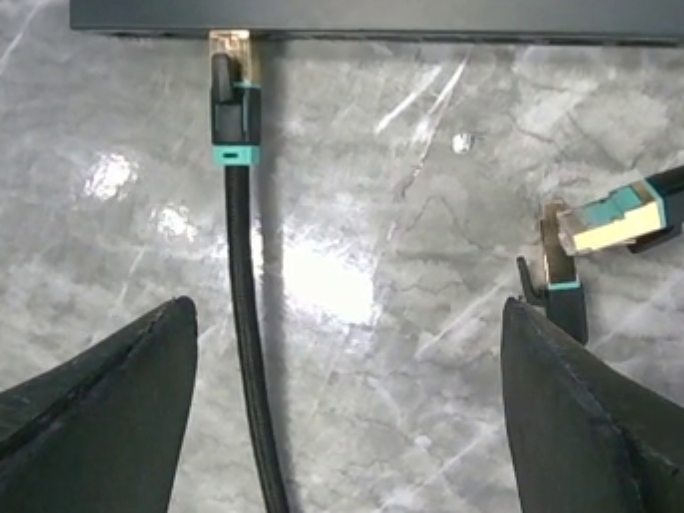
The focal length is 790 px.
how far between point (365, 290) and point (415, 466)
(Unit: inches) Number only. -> 2.0
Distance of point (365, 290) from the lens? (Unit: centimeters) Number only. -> 22.1
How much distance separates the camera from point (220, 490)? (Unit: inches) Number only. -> 9.6
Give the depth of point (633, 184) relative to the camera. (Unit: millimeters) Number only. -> 185
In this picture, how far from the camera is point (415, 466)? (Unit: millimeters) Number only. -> 225
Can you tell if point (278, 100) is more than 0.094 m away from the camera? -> Yes
